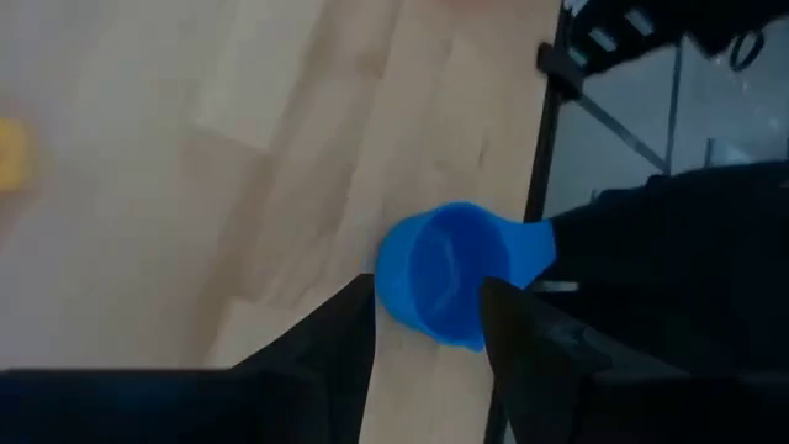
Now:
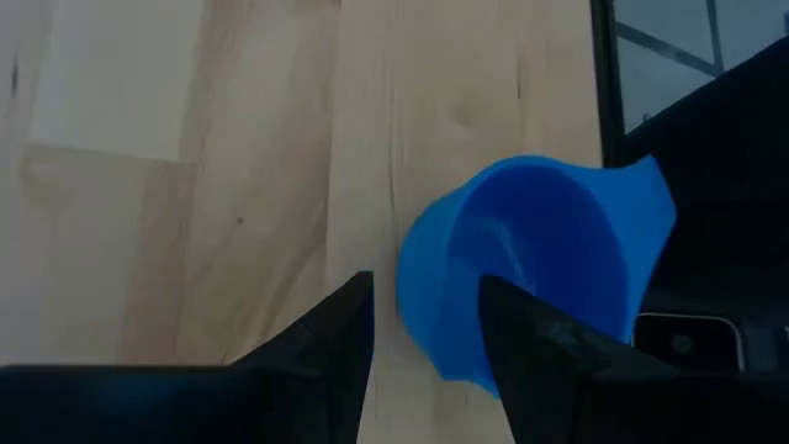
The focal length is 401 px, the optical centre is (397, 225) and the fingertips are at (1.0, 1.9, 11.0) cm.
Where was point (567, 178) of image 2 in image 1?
[490, 223]
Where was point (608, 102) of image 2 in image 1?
[538, 178]
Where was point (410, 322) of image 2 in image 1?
[387, 303]
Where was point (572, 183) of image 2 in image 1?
[493, 227]
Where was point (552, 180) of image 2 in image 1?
[480, 222]
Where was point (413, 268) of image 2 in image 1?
[388, 257]
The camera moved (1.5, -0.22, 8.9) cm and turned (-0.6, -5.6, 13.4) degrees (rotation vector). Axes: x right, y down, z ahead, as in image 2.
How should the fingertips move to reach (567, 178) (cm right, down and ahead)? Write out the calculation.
Match in image 1: (490, 223)
Lens distortion: small
Corrected for the turn = (490, 223) rotated by (0.6, 5.6, -13.4) degrees = (528, 192)
Parallax in x = 528 - 567 = -39 px
Pixels from centre = 528 - 397 = 131 px
Depth = (focal length * move right - pixels from centre * move ahead) / parallax = (401 * 1.5 - 131 * 8.9) / (-39) = (601.5 - 1165.9) / (-39) = -564.4 / (-39) = 14.5 cm
Right of the camera = (x - centre x) * depth / focal length = (567 - 397) * 14.5 / 401 = 6.1 cm
Down from the camera = (y - centre y) * depth / focal length = (178 - 225) * 14.5 / 401 = -1.7 cm
From the fingertips = (right, down, depth) - fingertips = (6.1, -1.7, 14.5) - (1.0, 1.9, 11.0) = (5.1, -3.6, 3.5) cm
Between the fingers? no
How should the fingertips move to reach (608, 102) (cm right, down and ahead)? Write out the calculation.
Match in image 1: (538, 178)
Lens distortion: small
Corrected for the turn = (538, 178) rotated by (0.6, 5.6, -13.4) degrees = (568, 134)
Parallax in x = 568 - 608 = -40 px
Pixels from centre = 568 - 397 = 171 px
Depth = (focal length * move right - pixels from centre * move ahead) / parallax = (401 * 1.5 - 171 * 8.9) / (-40) = (601.5 - 1521.9) / (-40) = -920.4 / (-40) = 23.0 cm
Right of the camera ≈ 12.3 cm
Down from the camera ≈ -7.1 cm
From the fingertips = (right, down, depth) - fingertips = (12.3, -7.1, 23.0) - (1.0, 1.9, 11.0) = (11.3, -9.0, 12.0) cm
Between the fingers? no
